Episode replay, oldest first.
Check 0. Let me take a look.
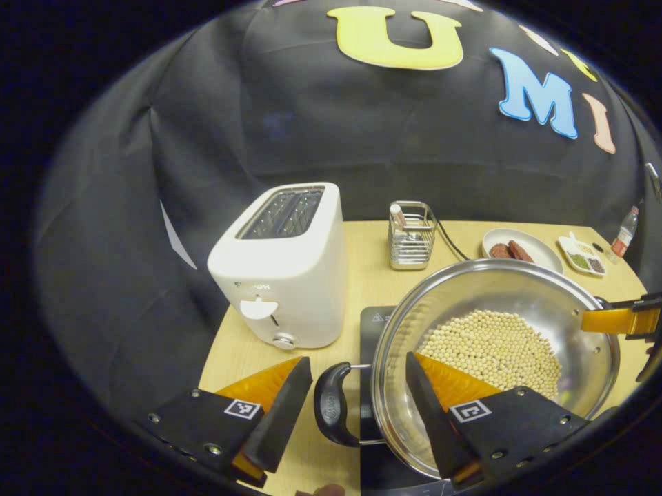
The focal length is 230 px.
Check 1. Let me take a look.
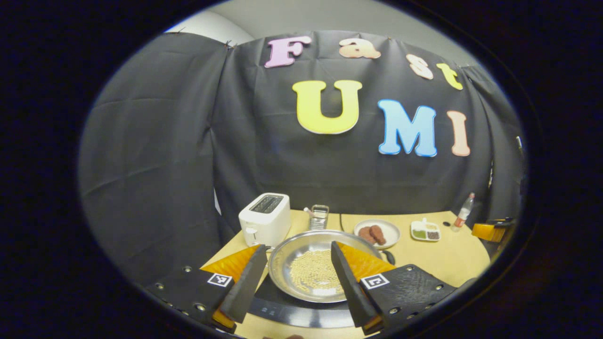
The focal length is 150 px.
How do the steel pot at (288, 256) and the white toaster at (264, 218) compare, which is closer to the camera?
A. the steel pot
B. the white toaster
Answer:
A.
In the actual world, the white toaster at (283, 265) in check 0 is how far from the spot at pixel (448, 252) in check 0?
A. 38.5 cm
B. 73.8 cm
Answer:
A.
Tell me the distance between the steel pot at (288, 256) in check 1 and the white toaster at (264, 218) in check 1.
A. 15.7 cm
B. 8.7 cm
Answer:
A.
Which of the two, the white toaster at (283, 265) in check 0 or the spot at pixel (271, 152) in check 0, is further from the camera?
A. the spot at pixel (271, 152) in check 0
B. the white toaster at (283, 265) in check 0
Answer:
A.
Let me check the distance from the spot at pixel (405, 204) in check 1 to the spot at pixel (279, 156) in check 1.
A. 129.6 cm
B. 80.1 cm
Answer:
B.
